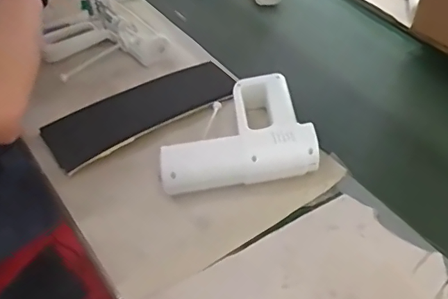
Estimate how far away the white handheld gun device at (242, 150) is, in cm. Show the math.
Edges: (159, 158), (315, 128)
True span ≈ 22.8 cm
Span in the image = √((315 - 159)² + (158 - 128)²) = 159 px
Focal length ≈ 480 px
Depth = focal length × true span / span in the image = 480 × 22.8 / 159 = 68.8 cm
